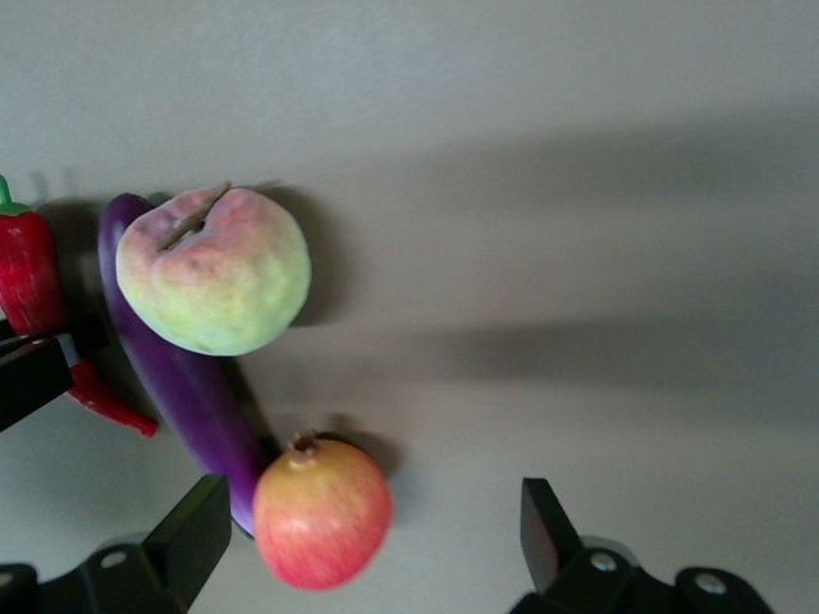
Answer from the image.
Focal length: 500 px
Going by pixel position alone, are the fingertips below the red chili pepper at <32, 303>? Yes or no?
Yes.
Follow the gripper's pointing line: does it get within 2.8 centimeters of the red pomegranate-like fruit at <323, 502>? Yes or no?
no
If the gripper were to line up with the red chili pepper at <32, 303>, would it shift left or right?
Left, I think.
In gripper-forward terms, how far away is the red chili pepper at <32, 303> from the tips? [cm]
That'd be 11.6 centimeters.
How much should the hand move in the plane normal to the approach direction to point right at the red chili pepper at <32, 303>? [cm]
The in-plane displacement from the gripper axis to the red chili pepper at <32, 303> amounts to 19.8 centimeters left and 5.0 centimeters up.
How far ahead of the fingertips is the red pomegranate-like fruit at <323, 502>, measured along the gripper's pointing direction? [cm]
8.2 centimeters along the approach axis.
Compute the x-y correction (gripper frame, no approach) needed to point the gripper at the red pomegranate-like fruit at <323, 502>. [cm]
It's 3.4 centimeters left and 4.8 centimeters down in the gripper's frame.
